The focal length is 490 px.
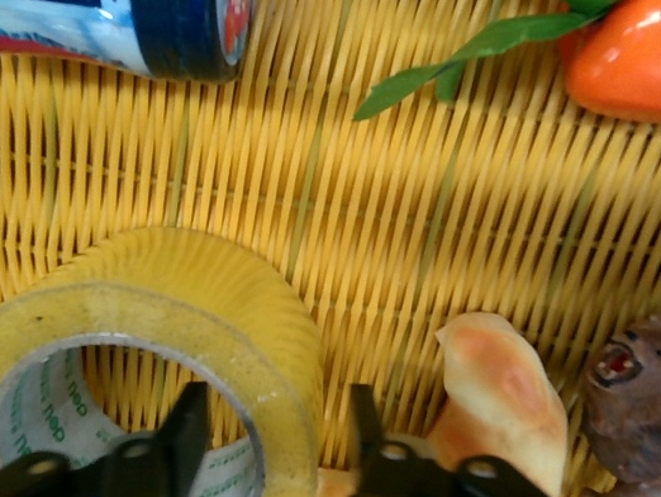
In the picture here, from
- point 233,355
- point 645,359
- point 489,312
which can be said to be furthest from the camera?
point 489,312

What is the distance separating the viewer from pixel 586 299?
0.555 ft

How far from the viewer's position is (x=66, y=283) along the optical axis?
0.404 ft

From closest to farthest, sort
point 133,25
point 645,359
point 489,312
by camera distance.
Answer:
point 133,25 → point 645,359 → point 489,312

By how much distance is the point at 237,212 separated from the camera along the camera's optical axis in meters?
0.17

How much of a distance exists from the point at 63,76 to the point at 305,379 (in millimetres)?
124

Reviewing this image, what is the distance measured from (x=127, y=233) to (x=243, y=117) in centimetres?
5.7

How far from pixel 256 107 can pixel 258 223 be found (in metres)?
0.04

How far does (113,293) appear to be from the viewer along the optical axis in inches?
4.82

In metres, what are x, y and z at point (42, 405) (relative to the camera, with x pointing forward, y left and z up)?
(0.161, 0.096, -0.052)

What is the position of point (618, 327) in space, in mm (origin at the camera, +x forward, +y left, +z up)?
(170, -98, -27)

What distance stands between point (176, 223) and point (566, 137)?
0.432ft

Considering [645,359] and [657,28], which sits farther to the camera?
[645,359]

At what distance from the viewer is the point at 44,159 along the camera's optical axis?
16.5cm

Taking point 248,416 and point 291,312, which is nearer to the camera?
point 248,416

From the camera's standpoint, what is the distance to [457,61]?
0.421 feet

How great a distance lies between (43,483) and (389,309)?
11.2 centimetres

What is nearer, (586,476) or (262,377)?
(262,377)

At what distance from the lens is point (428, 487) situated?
0.364 ft

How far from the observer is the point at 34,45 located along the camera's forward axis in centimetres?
11.5

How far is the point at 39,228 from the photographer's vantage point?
0.17 meters

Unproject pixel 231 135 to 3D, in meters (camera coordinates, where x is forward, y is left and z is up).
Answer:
(0.160, 0.033, 0.037)

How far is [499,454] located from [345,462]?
0.07 meters
